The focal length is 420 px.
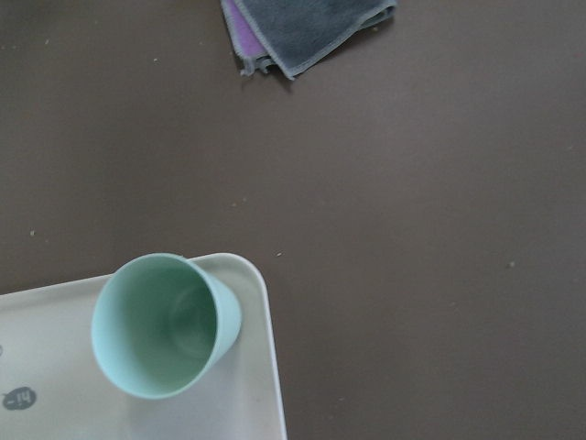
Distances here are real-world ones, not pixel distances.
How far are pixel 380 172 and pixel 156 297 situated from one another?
186mm

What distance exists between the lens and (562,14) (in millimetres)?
324

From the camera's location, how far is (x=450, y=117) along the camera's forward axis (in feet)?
1.051

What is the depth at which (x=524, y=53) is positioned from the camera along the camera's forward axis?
322 mm

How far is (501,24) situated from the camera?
12.96 inches

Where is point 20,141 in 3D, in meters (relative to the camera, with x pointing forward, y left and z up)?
(0.367, 0.238, 0.067)

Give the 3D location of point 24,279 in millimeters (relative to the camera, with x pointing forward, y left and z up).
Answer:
(342, 219, -49)

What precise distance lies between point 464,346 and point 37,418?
31.7 centimetres

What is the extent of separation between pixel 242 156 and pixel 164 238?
0.089 m

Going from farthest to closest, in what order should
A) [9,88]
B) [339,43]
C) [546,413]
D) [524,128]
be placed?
1. [9,88]
2. [339,43]
3. [524,128]
4. [546,413]

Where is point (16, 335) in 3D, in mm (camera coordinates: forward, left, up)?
(332, 218, -92)

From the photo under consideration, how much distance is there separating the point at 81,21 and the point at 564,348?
1.539ft

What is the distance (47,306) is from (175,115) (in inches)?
7.20

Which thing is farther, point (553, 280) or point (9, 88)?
point (9, 88)

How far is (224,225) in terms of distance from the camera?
32.8cm

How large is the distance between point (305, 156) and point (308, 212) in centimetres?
4.5

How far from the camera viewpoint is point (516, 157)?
1.011 ft

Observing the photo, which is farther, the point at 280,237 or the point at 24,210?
the point at 24,210

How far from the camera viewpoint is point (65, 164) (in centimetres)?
35.7

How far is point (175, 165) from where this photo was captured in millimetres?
343

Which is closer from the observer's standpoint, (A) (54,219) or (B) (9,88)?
(A) (54,219)

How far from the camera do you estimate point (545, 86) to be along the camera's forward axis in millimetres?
315

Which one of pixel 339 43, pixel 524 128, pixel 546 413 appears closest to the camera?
pixel 546 413
